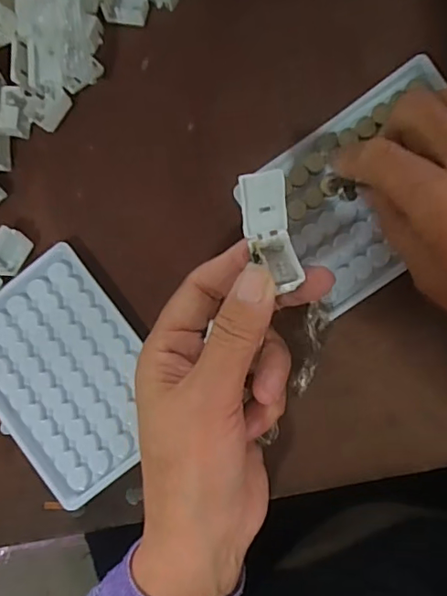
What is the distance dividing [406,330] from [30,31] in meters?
0.28

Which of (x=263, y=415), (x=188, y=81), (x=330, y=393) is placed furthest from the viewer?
(x=188, y=81)

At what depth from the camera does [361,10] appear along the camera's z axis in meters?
0.33

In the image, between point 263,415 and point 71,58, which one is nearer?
point 263,415

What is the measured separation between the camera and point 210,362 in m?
0.22

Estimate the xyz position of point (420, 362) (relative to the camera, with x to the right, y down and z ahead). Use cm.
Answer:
(11.0, 3.7, 30.1)

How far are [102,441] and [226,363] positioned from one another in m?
0.12

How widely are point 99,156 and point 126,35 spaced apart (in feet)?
0.25

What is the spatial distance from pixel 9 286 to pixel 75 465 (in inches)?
4.54

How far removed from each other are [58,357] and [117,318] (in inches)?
1.69

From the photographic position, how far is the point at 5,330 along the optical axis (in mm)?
317

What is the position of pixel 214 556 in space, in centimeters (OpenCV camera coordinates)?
(-0.4, 11.3, 22.1)

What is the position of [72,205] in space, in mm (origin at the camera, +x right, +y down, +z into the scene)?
(-94, -56, 332)

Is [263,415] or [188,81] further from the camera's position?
[188,81]

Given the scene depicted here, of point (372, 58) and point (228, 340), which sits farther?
point (372, 58)

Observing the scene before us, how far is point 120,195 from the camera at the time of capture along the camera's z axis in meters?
0.33

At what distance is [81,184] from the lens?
33.3cm

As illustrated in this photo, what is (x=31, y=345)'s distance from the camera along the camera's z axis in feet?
1.03

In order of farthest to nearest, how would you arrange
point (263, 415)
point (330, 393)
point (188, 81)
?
point (188, 81) → point (330, 393) → point (263, 415)

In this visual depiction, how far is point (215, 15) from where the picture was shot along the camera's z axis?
34.0 centimetres

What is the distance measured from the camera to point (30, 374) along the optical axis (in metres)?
0.31

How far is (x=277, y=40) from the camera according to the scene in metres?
0.33

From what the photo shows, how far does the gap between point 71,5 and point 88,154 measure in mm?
77
